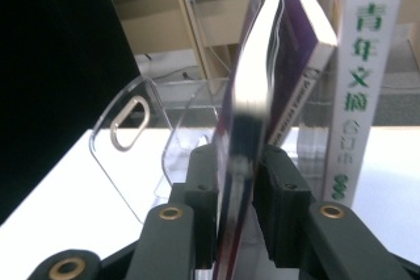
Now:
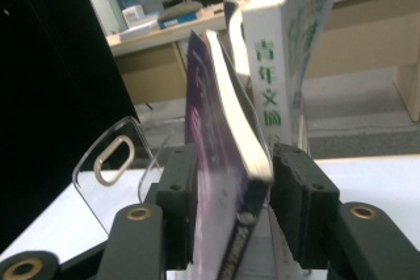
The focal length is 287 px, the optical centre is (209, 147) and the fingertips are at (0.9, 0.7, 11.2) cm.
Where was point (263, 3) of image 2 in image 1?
out of view
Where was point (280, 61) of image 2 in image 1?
[387, 32]
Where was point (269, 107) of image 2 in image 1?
[356, 88]
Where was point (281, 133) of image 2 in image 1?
[363, 119]
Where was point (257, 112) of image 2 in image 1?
[338, 94]
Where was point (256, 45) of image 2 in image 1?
[360, 9]
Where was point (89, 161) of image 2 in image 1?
[105, 125]
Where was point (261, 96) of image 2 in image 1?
[349, 75]
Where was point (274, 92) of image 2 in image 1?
[368, 71]
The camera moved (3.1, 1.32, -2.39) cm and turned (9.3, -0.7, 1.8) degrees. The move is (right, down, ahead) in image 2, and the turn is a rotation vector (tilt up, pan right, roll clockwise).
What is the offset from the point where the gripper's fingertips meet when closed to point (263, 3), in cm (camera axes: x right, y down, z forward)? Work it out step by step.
In image 1: out of view, so can't triangulate
Estimated depth ~ 12.0 cm
Right of the camera = (x - centre x) * depth / focal length = (263 - 209) * 12.0 / 287 = 2.3 cm
Down from the camera = (y - centre y) * depth / focal length = (3 - 147) * 12.0 / 287 = -6.0 cm
Offset = (right, down, depth) - fingertips = (2.3, -6.0, 12.0) - (0.9, 0.7, 11.2) = (1.4, -6.7, 0.8) cm
Would the fingertips close on that exact spot? no
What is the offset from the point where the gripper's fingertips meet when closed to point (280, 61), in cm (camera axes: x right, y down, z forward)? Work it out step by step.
In image 1: (387, 32)
Lens distortion: small
Corrected for the turn = (387, 32) rotated by (-9.3, 0.7, -1.8) degrees = (380, 77)
Parallax in x = 380 - 280 = 100 px
Pixels from centre = 380 - 209 = 171 px
Depth = (focal length * move right - pixels from centre * move ahead) / parallax = (287 * 3.1 - 171 * (-2.39)) / 100 = (889.7 - (-408.69)) / 100 = 1298.39 / 100 = 13.0 cm
Right of the camera = (x - centre x) * depth / focal length = (280 - 209) * 13.0 / 287 = 3.2 cm
Down from the camera = (y - centre y) * depth / focal length = (61 - 147) * 13.0 / 287 = -3.9 cm
Offset = (right, down, depth) - fingertips = (3.2, -3.9, 13.0) - (0.9, 0.7, 11.2) = (2.3, -4.6, 1.8) cm
Would the fingertips close on that exact spot? no
